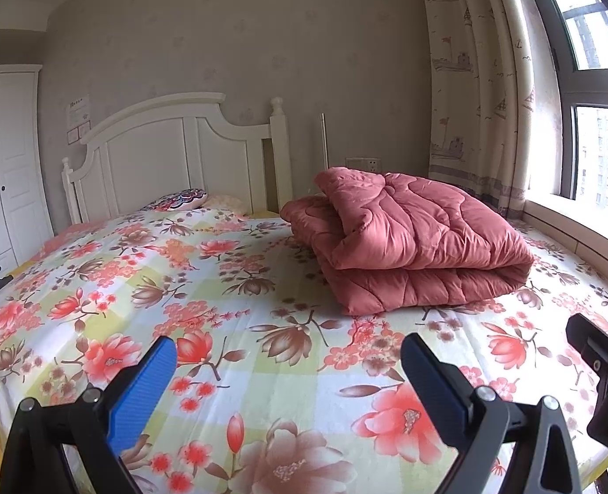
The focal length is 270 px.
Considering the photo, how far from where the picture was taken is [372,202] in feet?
1.010

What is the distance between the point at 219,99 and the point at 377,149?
0.806 m

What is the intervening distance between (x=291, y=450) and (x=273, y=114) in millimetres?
1257

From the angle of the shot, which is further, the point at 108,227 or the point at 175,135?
the point at 175,135

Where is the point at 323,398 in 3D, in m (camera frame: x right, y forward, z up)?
(0.017, 0.190, -0.119)

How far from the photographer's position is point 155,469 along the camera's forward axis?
0.115 meters

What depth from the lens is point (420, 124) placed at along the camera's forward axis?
3.733ft

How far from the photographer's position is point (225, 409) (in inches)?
6.93

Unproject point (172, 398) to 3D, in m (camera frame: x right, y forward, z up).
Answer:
(-0.107, 0.179, -0.125)

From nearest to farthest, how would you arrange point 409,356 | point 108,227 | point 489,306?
point 409,356 < point 489,306 < point 108,227

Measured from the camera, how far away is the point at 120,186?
130.7 centimetres

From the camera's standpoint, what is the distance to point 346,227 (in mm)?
284

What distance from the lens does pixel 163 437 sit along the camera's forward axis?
5.62 inches

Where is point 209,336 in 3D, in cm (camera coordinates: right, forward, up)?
(-9.9, 26.2, -9.4)

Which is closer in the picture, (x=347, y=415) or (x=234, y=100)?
(x=347, y=415)

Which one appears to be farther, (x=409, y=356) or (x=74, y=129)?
(x=74, y=129)

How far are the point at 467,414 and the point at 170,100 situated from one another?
1.531 metres

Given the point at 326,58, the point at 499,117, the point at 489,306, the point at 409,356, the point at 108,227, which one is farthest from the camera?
the point at 326,58

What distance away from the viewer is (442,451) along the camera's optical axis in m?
0.128

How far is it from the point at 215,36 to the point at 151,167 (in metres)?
0.801

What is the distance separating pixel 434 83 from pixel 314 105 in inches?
22.10

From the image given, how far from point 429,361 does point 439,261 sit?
0.681 ft

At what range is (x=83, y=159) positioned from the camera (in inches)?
50.07
